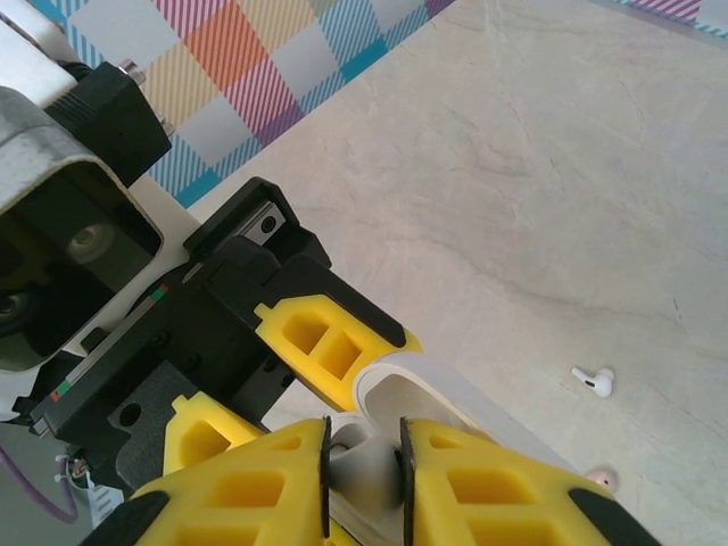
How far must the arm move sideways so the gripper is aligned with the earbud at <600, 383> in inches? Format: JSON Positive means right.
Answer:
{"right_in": 7.6}
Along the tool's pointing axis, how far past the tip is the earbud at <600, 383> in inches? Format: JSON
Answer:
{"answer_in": 8.5}
